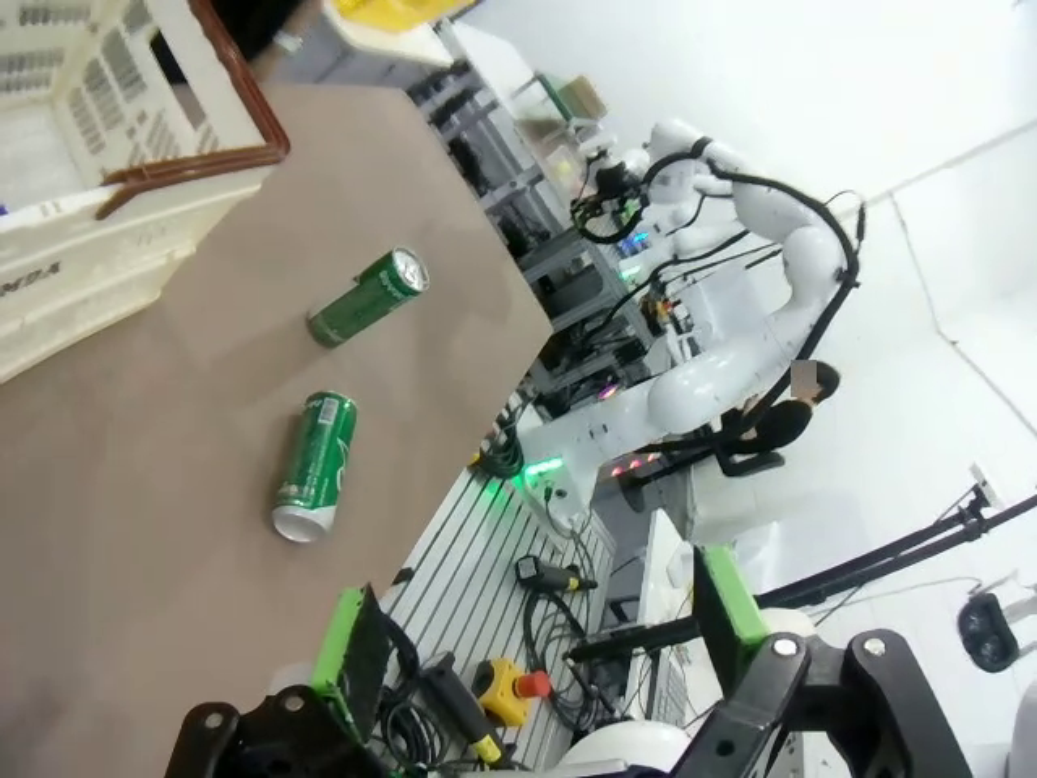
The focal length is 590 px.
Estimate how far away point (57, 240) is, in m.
0.23
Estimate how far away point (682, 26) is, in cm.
336.9
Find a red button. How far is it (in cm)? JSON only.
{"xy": [535, 684], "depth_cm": 82.4}
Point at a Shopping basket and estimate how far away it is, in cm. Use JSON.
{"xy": [195, 162], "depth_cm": 29.2}
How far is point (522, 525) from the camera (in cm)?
114.0
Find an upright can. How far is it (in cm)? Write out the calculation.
Pixel: (370, 297)
Opposite edges: (355, 280), (380, 320)
Apparent size = √((380 − 355)² + (320 − 280)²) = 47 px
True size ≈ 5.4 cm
Distance = focal length × true size / apparent size = 590 × 5.4 / 47 = 67.8 cm
